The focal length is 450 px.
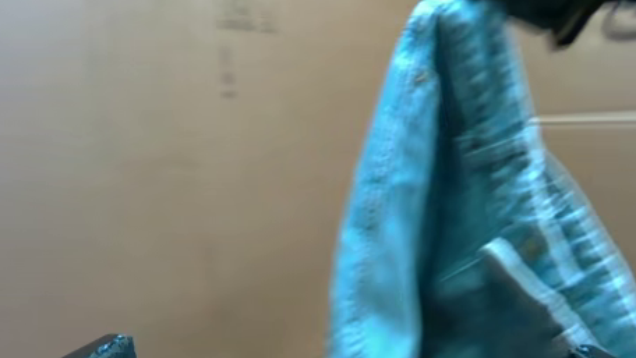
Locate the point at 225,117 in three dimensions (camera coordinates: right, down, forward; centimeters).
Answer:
(-13.4, -8.9, 68.2)

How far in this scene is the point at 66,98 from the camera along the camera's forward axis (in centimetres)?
53.5

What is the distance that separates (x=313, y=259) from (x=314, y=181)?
0.14m

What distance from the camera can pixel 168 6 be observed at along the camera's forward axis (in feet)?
1.99

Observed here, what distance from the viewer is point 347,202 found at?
0.89 m

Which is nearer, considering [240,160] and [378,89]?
[240,160]

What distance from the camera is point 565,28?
1.040 feet

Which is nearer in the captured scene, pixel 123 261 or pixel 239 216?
pixel 123 261

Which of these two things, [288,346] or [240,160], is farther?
[288,346]

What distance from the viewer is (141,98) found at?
59.5 cm

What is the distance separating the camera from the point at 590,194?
897mm

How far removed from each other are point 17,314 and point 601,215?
0.99 metres

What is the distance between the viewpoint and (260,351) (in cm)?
77.3

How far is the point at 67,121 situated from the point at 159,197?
0.470 feet

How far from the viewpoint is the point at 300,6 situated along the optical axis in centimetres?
76.1

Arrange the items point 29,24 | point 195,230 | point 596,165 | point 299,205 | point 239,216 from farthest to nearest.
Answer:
1. point 596,165
2. point 299,205
3. point 239,216
4. point 195,230
5. point 29,24

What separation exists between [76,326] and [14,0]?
14.64 inches

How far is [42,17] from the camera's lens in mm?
514

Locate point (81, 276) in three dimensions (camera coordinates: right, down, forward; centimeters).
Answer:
(-28.6, 11.9, 56.5)

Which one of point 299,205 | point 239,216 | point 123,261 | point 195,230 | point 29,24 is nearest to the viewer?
point 29,24

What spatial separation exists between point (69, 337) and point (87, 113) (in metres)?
0.27

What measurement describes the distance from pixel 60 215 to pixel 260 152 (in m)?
0.29

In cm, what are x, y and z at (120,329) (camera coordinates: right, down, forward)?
(-25.8, 19.9, 60.5)
